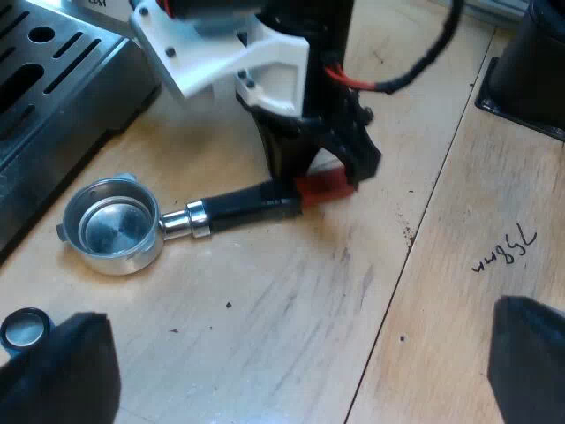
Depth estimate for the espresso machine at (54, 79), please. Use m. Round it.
approximately 0.38 meters
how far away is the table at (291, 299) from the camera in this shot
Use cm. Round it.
approximately 37 centimeters
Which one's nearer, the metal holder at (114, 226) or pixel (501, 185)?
the metal holder at (114, 226)
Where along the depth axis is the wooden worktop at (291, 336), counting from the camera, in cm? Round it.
approximately 36 centimeters
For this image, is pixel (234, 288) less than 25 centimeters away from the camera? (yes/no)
no
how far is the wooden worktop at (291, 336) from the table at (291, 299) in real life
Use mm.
approximately 27 millimeters
